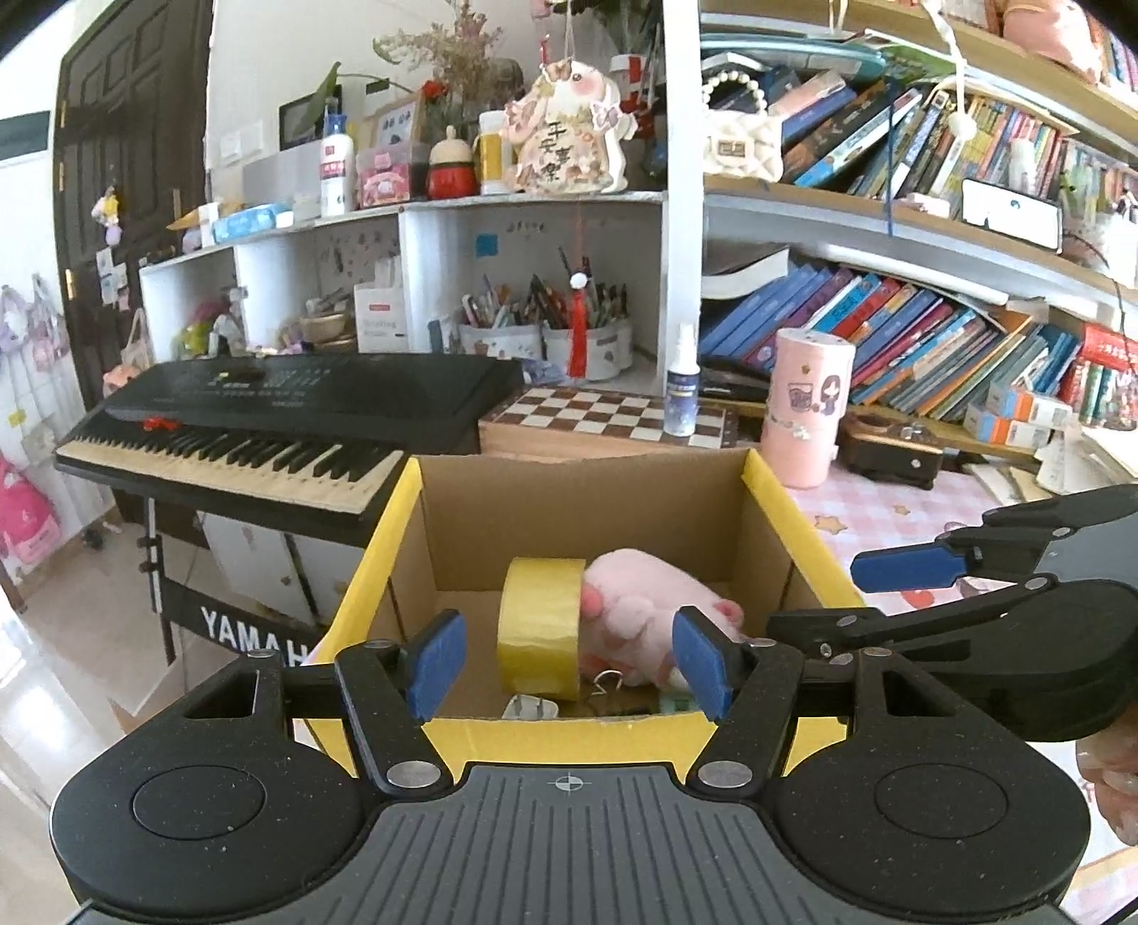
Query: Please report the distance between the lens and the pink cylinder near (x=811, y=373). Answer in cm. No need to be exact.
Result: 49 cm
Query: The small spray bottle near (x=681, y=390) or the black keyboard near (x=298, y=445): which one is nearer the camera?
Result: the small spray bottle
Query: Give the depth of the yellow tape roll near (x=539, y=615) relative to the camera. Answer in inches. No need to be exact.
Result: 11 in
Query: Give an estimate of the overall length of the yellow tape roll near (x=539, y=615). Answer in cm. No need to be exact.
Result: 8 cm
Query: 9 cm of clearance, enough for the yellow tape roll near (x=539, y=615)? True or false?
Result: true
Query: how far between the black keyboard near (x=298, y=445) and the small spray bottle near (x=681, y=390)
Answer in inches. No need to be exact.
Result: 19 in
